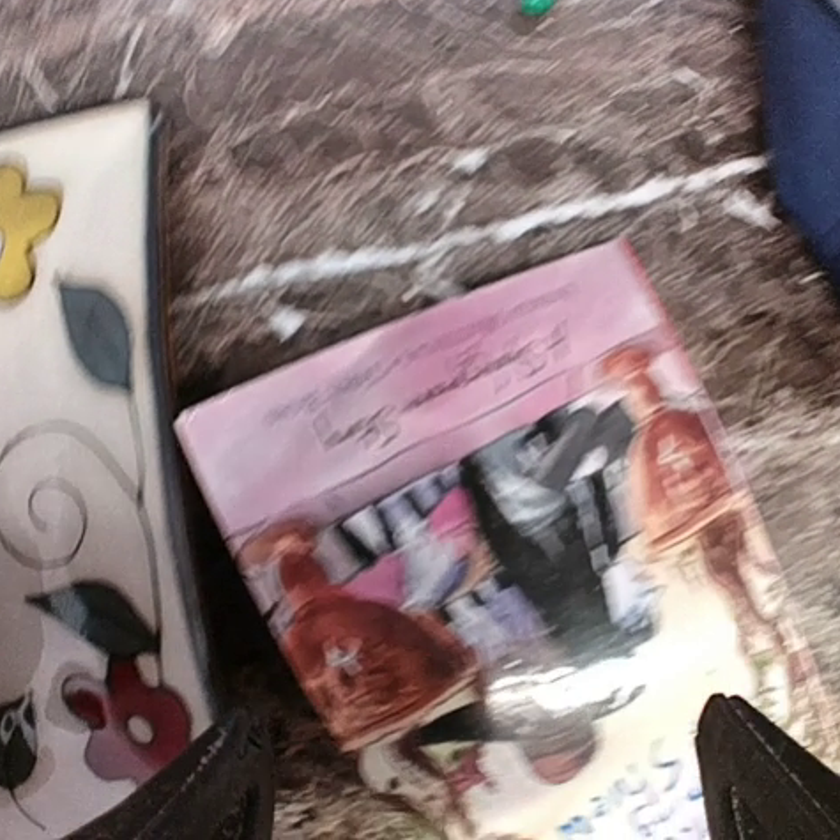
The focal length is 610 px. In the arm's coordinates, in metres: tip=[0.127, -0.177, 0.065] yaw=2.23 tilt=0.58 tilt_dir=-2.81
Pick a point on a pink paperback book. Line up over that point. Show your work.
Pink paperback book: pixel (490, 524)
Going straight down, the gripper lands at: (452, 673)
Offset right in the picture ~ 0.011 m
Offset up in the picture ~ 0.036 m
Picture right, in the arm's axes = (cos(yaw), sin(yaw)) = (cos(2.23), sin(2.23)) = (-0.612, 0.790)
Picture up, in the arm's axes = (-sin(yaw), cos(yaw)) = (-0.790, -0.612)
Move = offset right * picture right + offset up * picture up = 0.011 * (-0.612, 0.790) + 0.036 * (-0.790, -0.612) = (-0.035, -0.013) m
New position = tip + move = (0.127, -0.177) + (-0.035, -0.013) = (0.092, -0.190) m
Length of the move = sqrt((-0.035)**2 + (-0.013)**2) = 0.037 m
Lined up already (within 0.02 m)? 0.037 >= 0.02, so no
